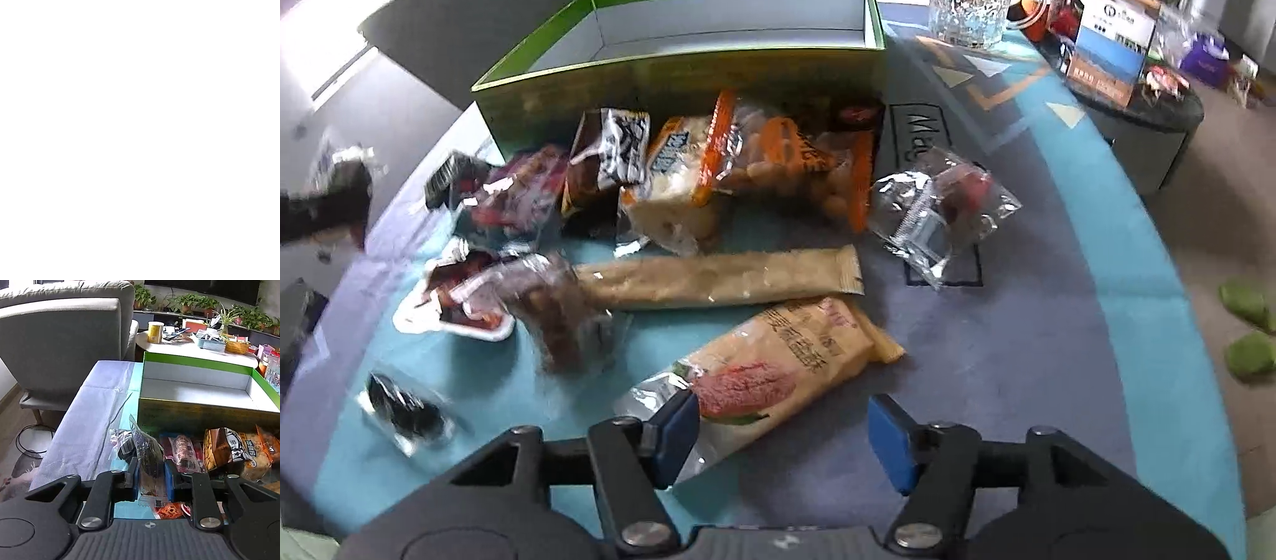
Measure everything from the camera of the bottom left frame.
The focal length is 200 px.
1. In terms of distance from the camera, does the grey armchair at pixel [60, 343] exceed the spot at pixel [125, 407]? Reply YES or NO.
YES
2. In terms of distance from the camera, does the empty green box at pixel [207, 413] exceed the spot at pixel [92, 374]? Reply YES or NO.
NO
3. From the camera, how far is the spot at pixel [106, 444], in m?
0.302 meters
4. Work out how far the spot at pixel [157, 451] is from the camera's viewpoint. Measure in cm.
14.5 centimeters
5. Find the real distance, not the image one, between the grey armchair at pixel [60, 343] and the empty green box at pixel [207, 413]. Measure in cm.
61.1 centimeters
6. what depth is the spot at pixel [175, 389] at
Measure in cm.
44.8 centimeters
